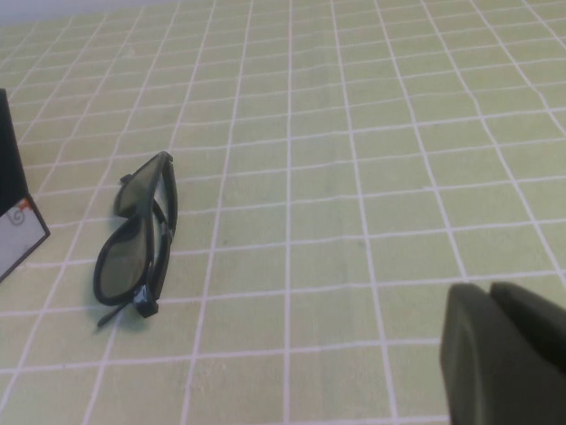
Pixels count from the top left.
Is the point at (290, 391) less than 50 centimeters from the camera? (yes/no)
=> Yes
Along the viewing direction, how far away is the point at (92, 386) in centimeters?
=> Maybe 28 centimeters.
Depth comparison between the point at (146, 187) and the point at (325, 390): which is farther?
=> Looks like the point at (146, 187).
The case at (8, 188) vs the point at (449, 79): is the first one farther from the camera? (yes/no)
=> No
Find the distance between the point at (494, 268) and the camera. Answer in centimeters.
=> Approximately 31 centimeters.
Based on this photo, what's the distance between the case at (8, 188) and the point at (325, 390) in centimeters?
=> ~23 centimeters
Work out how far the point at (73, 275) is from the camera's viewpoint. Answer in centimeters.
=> 35 centimeters.
